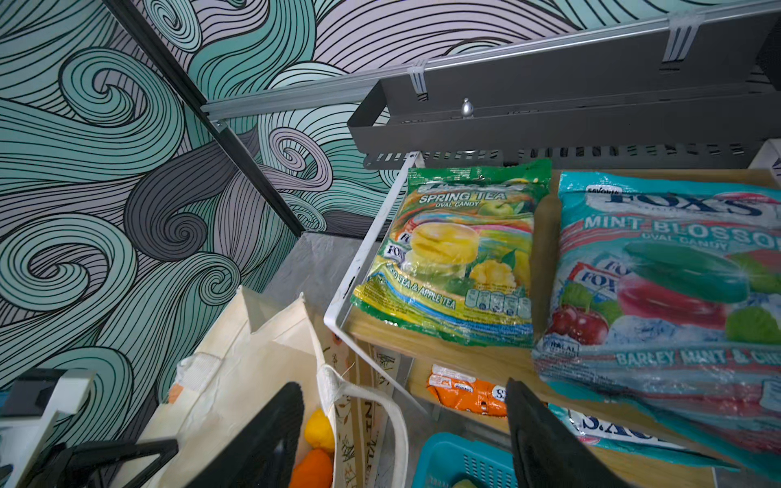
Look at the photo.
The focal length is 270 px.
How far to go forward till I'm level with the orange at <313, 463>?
16.7 cm
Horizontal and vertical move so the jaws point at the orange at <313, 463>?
left by 13.0 cm and down by 38.1 cm
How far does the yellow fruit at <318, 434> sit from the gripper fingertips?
43.8 cm
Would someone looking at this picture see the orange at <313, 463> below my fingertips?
yes
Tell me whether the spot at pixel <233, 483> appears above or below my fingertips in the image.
below
